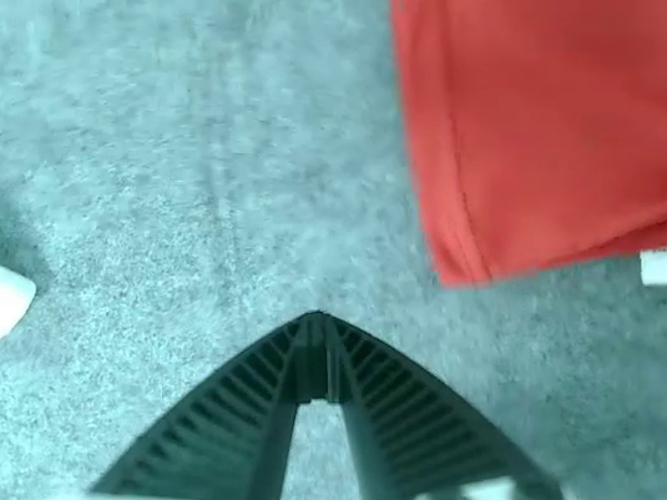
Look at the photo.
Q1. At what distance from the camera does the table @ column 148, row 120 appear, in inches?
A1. 8.9 inches

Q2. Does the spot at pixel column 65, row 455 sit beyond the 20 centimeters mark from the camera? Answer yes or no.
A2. Yes

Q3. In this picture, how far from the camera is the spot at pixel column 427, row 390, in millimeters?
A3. 102 millimeters

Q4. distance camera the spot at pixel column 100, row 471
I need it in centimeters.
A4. 26.4 centimeters

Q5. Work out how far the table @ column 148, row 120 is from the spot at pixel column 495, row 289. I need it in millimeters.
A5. 155 millimeters

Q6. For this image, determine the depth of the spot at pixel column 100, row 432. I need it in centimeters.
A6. 25.9 centimeters

